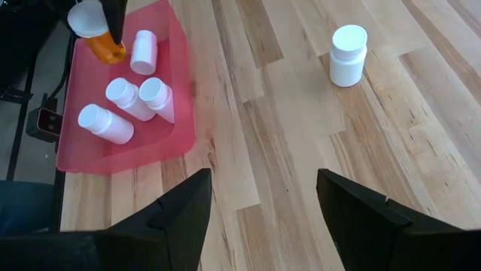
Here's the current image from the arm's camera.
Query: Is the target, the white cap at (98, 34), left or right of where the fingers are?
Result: left
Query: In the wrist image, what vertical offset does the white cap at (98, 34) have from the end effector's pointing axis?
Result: 6.7 cm up
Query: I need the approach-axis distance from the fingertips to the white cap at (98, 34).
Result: approximately 20.1 cm
